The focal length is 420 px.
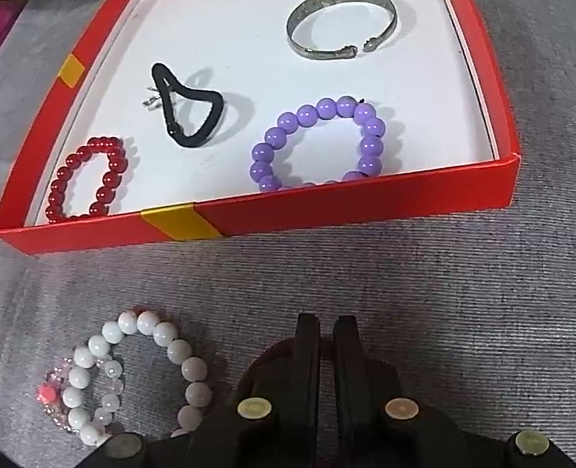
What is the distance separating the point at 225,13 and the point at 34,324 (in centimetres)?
23.2

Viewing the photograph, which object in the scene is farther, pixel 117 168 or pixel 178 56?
pixel 178 56

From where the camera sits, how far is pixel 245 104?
207 millimetres

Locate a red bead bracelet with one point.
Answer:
[88,180]

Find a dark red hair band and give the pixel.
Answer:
(265, 361)

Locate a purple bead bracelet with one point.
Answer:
[317, 144]

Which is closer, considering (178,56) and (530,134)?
(530,134)

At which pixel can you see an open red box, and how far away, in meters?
[314,206], 0.150 meters

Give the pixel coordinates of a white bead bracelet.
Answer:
(151, 370)

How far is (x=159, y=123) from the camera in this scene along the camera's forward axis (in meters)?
0.23

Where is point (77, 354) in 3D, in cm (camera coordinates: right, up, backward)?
(-9.0, -5.1, -15.7)

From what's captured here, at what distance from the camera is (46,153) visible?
24.5 cm

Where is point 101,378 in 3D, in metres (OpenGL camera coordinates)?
(-0.082, -0.064, -0.163)

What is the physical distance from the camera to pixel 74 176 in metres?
0.23

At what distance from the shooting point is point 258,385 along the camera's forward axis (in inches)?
3.69

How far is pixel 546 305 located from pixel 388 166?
0.270 feet

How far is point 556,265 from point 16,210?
0.918 feet

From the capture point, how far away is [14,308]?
20.1 cm

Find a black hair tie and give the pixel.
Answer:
[188,112]

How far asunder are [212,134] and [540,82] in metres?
0.17

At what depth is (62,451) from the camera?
153 mm

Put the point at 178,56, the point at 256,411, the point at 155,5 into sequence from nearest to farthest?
the point at 256,411 < the point at 178,56 < the point at 155,5

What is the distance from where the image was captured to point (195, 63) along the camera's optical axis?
0.793ft
